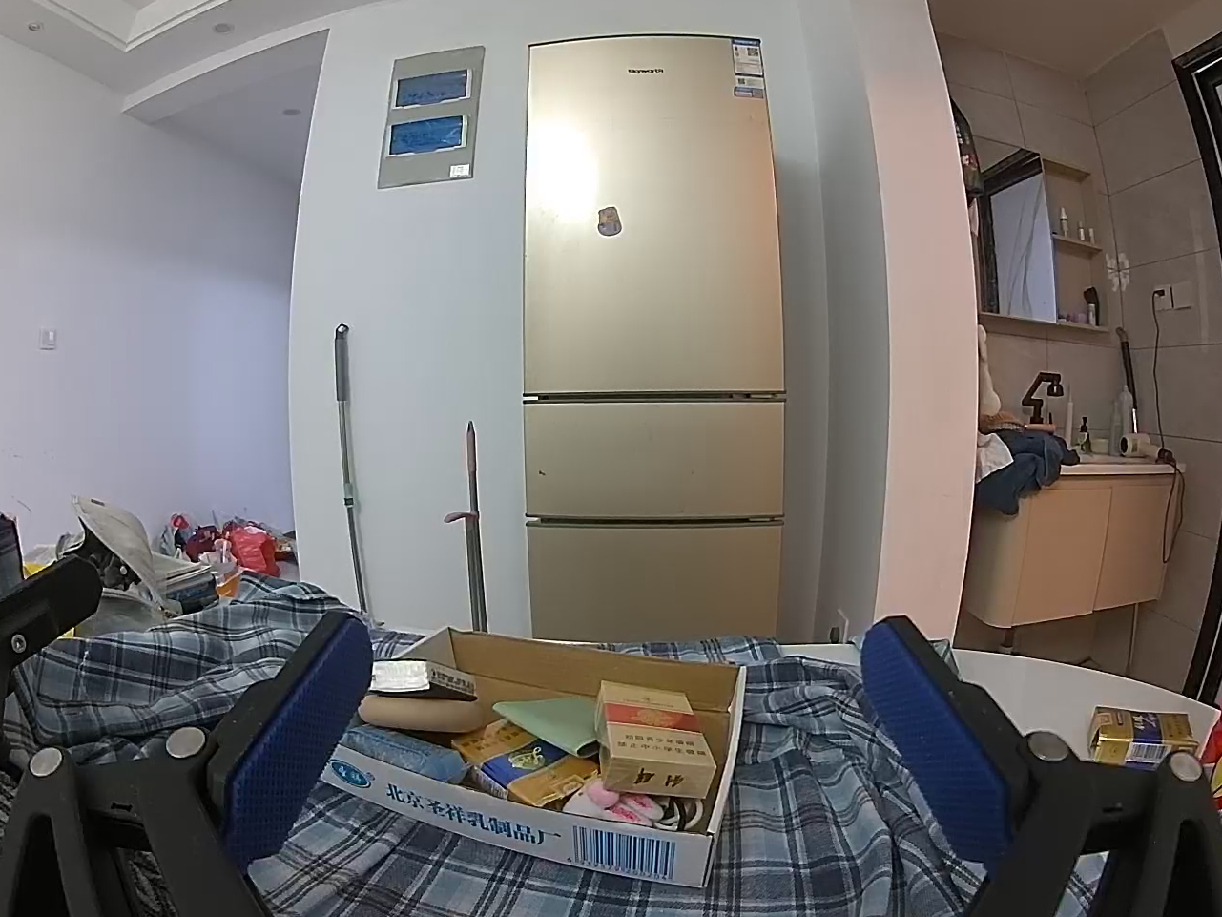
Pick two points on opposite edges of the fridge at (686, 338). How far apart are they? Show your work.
Actual size: about 50.8 cm
Edge pixels: (524, 338), (782, 338)
Size in the image = 782 - 524 = 258 px
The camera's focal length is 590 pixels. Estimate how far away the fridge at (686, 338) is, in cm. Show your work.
Depth = focal length * actual size / size in the image = 590 * 50.8 / 258 = 116.2 cm
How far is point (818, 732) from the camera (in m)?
0.338
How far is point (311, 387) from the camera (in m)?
1.702
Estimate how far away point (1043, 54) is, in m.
1.338
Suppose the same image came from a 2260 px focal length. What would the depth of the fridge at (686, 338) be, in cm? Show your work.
Depth = focal length * actual size / size in the image = 2260 * 50.8 / 258 = 445.0 cm
